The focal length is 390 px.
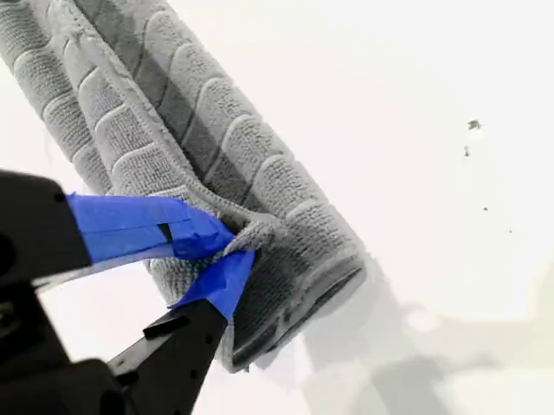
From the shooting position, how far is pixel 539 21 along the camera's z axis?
0.108 meters

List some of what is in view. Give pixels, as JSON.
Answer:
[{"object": "strip", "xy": [174, 130]}]

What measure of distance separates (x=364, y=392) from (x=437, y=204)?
0.252 feet

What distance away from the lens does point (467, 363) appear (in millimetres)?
127

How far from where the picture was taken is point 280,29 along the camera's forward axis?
0.153 metres

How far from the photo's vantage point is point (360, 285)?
0.473ft

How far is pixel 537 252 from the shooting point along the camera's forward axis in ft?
0.371

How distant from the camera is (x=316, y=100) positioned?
147 millimetres

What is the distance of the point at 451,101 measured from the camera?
0.398ft

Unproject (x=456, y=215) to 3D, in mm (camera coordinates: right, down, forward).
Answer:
(56, 3, 124)

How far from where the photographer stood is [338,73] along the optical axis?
0.463 feet

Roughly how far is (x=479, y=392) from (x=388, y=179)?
0.075 m

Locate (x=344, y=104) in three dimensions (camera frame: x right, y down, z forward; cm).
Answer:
(2.3, -3.7, 14.1)

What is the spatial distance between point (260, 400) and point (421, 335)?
0.272ft

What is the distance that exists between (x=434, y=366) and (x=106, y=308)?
0.618ft

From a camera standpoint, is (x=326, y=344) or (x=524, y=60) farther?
(x=326, y=344)
